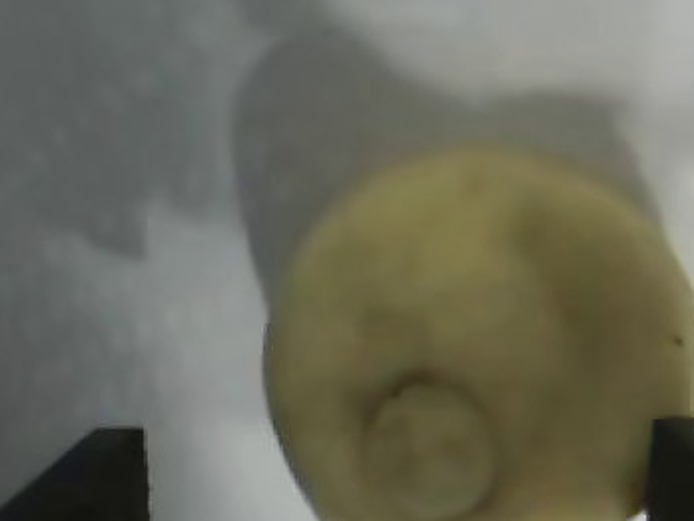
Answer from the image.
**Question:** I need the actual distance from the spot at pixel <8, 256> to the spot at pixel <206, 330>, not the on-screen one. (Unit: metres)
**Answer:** 0.030 metres

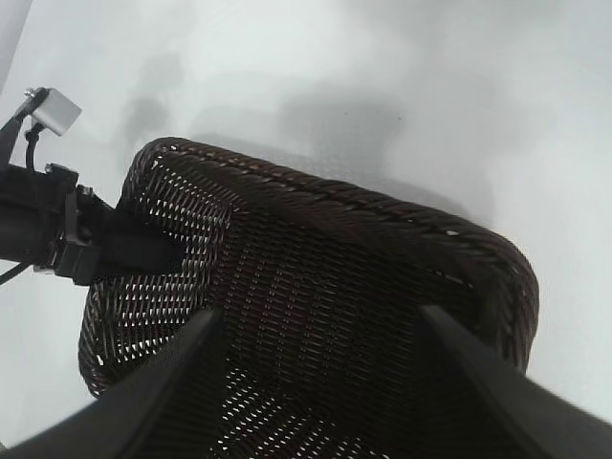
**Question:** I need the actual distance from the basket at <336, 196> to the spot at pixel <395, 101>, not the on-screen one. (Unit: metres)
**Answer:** 0.133 metres

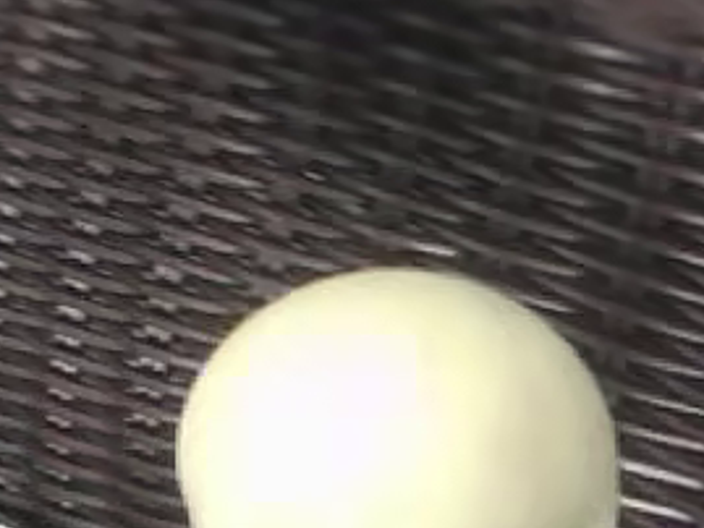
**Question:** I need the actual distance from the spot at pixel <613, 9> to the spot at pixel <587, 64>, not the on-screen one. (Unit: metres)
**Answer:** 0.018 metres

